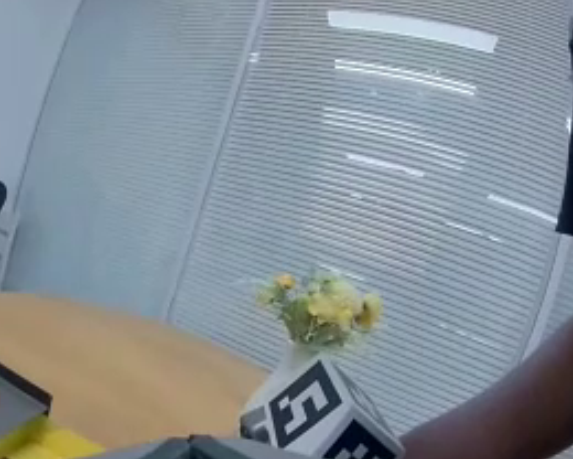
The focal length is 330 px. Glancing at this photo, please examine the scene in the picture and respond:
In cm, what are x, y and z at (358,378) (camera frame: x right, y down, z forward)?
(22.6, 42.8, 95.4)

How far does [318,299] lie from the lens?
0.542 m

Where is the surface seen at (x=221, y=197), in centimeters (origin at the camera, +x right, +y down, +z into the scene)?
(-21.4, -11.0, 111.4)

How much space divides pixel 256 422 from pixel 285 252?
83.4 centimetres

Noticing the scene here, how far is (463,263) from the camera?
3.113ft

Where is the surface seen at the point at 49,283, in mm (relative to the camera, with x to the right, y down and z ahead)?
(-1068, 238, 1244)

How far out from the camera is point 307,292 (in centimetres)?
55.8

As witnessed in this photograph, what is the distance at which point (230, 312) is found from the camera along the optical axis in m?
1.057

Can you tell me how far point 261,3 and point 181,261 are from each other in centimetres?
101.7

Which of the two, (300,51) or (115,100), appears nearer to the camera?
(300,51)

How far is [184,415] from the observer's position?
50.7cm

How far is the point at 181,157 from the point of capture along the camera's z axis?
116.9 centimetres

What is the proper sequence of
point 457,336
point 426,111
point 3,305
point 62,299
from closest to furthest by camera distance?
point 3,305 < point 62,299 < point 457,336 < point 426,111

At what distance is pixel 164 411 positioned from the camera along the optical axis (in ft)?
1.622

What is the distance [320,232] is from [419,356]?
45.7 cm

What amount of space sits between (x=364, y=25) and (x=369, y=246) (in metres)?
0.737

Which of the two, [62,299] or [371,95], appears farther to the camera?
[371,95]

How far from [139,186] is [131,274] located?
349mm

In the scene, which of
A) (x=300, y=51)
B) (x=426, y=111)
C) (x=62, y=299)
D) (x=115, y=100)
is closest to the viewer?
(x=62, y=299)

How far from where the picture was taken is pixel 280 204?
3.517ft

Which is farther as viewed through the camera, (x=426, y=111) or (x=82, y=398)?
(x=426, y=111)

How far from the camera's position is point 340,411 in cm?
18.2

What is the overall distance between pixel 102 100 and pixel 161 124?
15.36 inches
